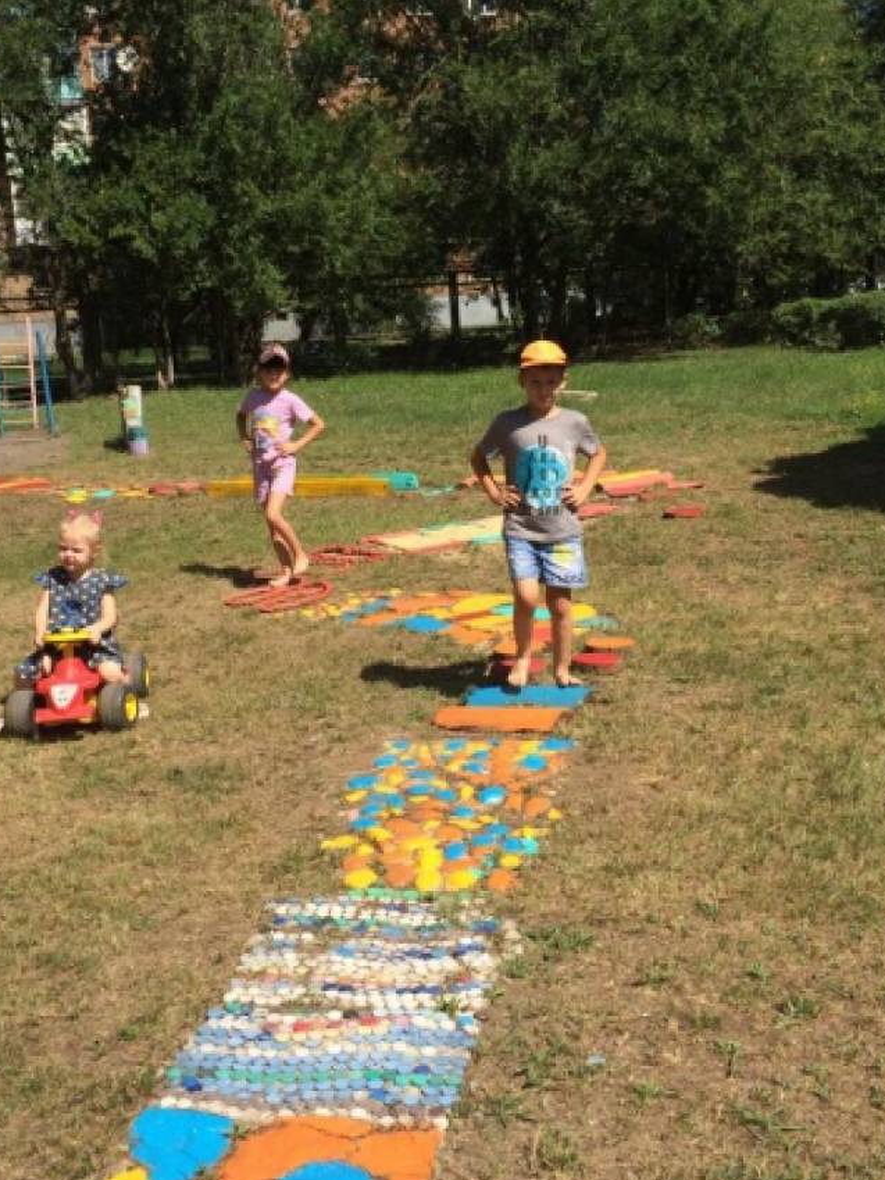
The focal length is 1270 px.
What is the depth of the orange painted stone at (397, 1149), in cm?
292.8
